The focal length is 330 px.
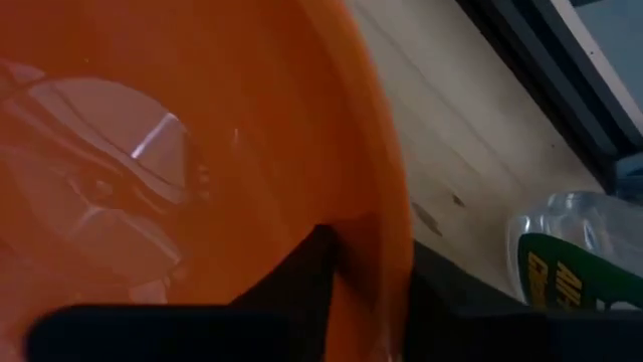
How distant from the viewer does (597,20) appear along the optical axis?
0.145 metres

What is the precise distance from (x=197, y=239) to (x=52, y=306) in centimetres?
7.1

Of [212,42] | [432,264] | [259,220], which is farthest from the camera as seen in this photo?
[259,220]

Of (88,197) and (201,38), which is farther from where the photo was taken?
(88,197)

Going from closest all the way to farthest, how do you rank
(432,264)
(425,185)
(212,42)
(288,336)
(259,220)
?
(288,336) < (432,264) < (212,42) < (259,220) < (425,185)

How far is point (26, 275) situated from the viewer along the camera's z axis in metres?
0.141

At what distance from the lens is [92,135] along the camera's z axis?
5.33 inches

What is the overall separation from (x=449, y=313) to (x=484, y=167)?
0.131m

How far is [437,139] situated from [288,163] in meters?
0.085

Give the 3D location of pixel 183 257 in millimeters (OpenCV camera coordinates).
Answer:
(-66, 35, 152)

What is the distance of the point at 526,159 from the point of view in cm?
17.2

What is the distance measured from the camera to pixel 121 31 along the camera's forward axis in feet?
0.396

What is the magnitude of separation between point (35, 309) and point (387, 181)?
0.169m

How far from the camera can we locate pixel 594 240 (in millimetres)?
131

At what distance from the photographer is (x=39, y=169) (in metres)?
0.135

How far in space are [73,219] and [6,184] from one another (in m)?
0.027

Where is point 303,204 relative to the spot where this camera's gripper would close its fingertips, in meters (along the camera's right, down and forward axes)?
(-0.018, -0.011, 0.007)

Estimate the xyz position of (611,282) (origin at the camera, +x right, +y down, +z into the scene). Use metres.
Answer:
(0.109, 0.038, 0.123)

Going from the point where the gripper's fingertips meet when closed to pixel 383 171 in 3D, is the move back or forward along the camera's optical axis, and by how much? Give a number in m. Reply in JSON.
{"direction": "back", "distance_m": 0.031}

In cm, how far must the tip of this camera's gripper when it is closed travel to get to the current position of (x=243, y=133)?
5.9

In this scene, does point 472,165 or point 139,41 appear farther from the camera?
point 472,165

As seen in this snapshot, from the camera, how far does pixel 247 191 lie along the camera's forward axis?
13.6cm

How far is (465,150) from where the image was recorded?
167 millimetres

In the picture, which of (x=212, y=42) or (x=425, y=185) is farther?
(x=425, y=185)

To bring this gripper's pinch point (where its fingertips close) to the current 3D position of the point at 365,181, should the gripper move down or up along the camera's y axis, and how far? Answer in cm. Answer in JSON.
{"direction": "up", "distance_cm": 1.9}

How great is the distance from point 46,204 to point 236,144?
3.48 inches

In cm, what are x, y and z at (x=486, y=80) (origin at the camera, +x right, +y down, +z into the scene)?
(8.0, -5.0, 15.9)
